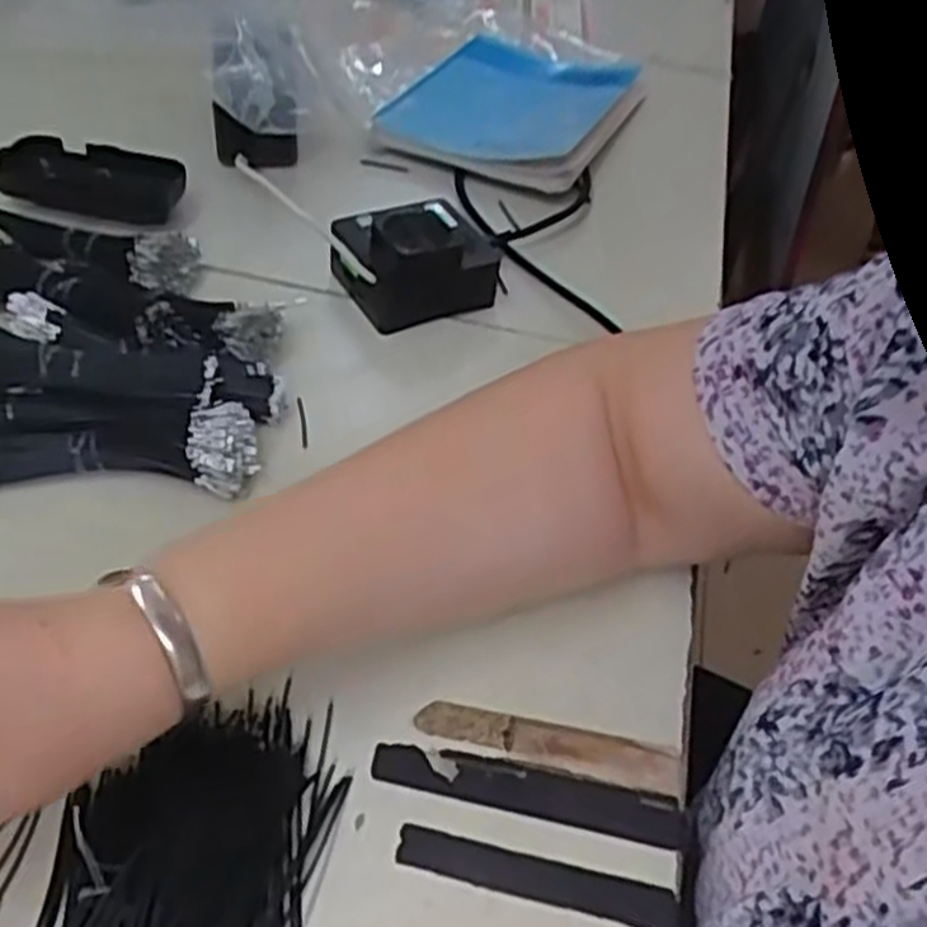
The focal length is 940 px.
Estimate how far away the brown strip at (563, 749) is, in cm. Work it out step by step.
Edge pixels: (414, 714), (683, 776)
Actual span ≈ 10.6 cm
Apparent span = √((683 − 414)² + (776 − 714)²) = 276 px
Distance from the camera = focal length × actual span ÷ apparent span = 940 × 10.6 ÷ 276 = 36.1 cm
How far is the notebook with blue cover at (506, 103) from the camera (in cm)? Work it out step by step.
Edge pixels: (372, 134), (640, 74)
Actual span ≈ 21.1 cm
Apparent span = √((640 − 372)² + (134 − 74)²) = 275 px
Distance from the camera = focal length × actual span ÷ apparent span = 940 × 21.1 ÷ 275 = 72.1 cm
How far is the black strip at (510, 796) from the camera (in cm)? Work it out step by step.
Edge pixels: (373, 753), (684, 829)
Actual span ≈ 11.9 cm
Apparent span = √((684 − 373)² + (829 − 753)²) = 320 px
Distance from the camera = focal length × actual span ÷ apparent span = 940 × 11.9 ÷ 320 = 35.0 cm
